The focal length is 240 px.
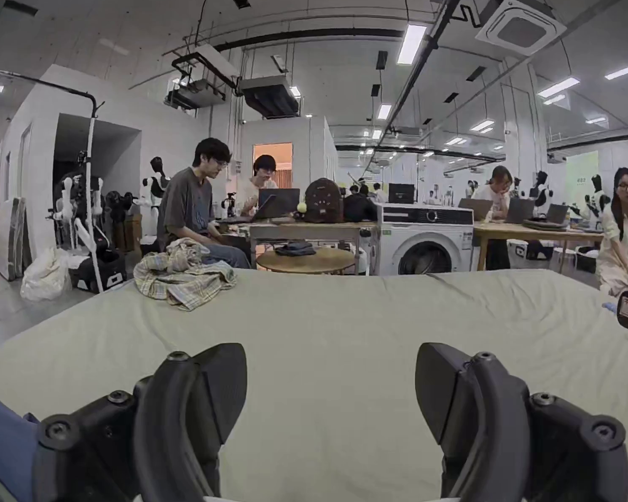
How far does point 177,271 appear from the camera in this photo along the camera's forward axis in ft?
2.413

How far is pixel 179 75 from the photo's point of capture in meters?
3.979

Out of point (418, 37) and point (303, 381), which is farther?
point (418, 37)

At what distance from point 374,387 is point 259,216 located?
1321 millimetres

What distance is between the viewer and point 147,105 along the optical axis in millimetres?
3517

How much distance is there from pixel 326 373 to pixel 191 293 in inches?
17.91

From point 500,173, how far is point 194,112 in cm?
667.0

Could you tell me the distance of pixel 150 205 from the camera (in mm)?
2999

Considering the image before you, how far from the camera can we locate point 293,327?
1.817 feet

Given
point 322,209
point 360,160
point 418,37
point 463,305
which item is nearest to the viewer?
point 463,305

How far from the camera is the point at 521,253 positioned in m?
2.301

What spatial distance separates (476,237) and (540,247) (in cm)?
308.4

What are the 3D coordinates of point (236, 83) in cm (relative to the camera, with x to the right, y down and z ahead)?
(-193.3, -399.7, 466.7)

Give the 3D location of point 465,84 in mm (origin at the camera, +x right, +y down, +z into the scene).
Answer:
(4845, -5361, 5411)

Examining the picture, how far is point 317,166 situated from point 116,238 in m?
4.879

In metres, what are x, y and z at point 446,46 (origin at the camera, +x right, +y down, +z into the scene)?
(3.189, -5.032, 3.815)

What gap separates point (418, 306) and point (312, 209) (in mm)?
856

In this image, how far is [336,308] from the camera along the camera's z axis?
652 millimetres

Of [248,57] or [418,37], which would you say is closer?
[418,37]

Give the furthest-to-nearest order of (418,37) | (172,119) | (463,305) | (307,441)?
(172,119)
(418,37)
(463,305)
(307,441)

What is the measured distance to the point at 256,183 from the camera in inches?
77.81

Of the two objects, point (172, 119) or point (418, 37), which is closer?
point (418, 37)

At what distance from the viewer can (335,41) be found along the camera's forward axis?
4.329 metres
